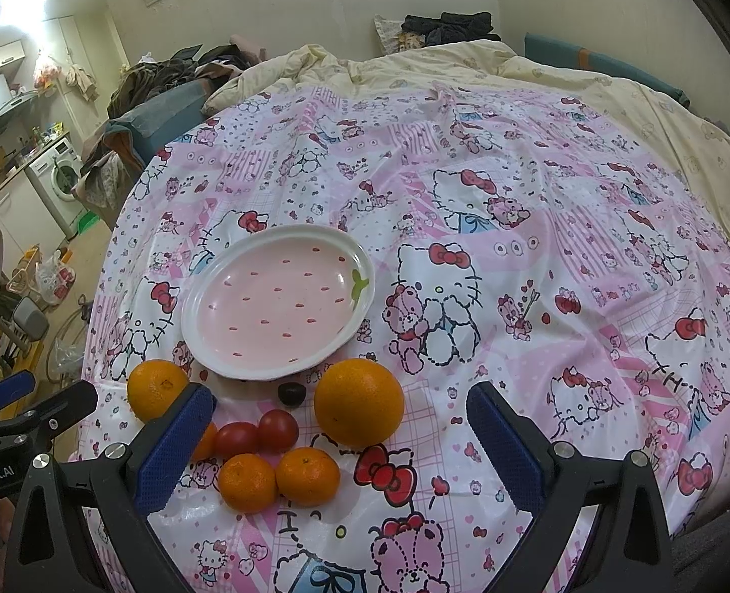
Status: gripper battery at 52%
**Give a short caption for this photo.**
Gripper over fruit and a pink plate

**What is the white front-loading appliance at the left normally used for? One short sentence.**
It is used for washing clothes.

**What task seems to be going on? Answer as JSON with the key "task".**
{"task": "picking up fruit, perhaps to put on the plate"}

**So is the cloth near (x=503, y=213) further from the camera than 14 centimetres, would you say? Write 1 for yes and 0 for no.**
1

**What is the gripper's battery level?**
52%

